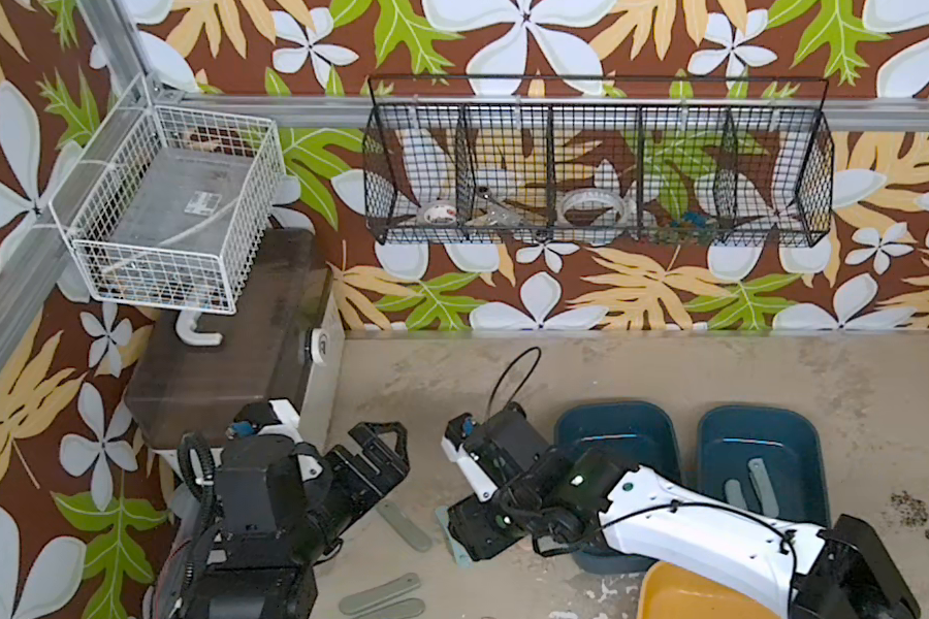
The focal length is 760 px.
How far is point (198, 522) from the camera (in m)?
0.588
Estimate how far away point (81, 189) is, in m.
0.801
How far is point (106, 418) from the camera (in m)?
0.883
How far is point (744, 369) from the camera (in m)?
1.191
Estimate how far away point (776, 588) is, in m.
0.541
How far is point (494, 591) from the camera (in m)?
0.955
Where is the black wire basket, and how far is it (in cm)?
(423, 186), 101.9 cm
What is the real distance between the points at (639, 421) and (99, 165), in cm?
70.8
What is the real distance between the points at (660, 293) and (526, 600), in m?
0.537
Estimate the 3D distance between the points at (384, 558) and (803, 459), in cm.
58.1
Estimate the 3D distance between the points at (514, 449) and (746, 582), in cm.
23.9
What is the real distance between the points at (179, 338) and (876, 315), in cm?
103.5
